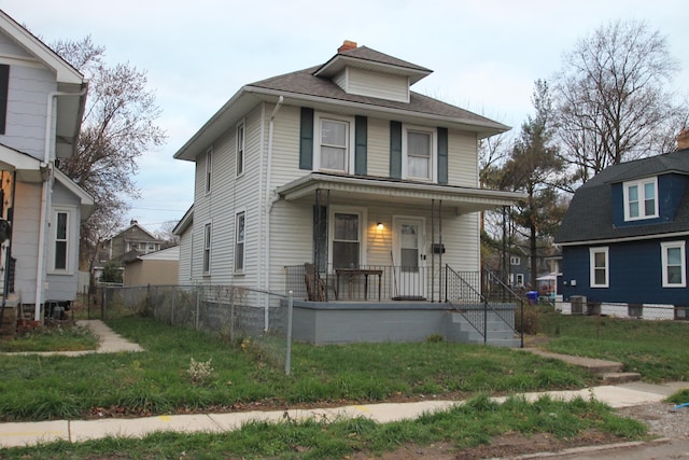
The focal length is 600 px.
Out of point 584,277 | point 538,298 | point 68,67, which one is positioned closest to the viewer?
point 68,67

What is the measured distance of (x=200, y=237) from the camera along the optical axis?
20078 millimetres

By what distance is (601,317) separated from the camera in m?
23.6

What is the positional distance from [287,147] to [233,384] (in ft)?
27.1

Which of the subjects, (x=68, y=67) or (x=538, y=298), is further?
(x=538, y=298)

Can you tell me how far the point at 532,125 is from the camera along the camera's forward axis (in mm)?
36375

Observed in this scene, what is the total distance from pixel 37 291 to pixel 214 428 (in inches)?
317

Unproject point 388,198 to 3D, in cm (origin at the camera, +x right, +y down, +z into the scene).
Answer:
(109, -78, 1495)

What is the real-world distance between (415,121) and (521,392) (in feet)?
30.7

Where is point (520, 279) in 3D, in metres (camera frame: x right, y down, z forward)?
(19.52, 5.49, 66.56)

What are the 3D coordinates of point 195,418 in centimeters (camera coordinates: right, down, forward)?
(-162, 205, 654)

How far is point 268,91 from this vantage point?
46.3 feet

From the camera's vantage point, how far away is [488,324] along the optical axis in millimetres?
13555

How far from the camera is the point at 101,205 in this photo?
30.9 meters

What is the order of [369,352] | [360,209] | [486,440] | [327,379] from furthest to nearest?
1. [360,209]
2. [369,352]
3. [327,379]
4. [486,440]

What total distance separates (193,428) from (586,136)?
35768mm

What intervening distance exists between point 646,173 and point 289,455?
72.5 feet

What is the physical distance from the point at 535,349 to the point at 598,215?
53.4 ft

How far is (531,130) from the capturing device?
36.2 meters

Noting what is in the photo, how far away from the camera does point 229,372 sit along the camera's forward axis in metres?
8.28

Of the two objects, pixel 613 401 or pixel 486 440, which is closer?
pixel 486 440

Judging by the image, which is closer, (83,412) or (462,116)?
(83,412)

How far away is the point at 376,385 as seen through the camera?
8.05 m
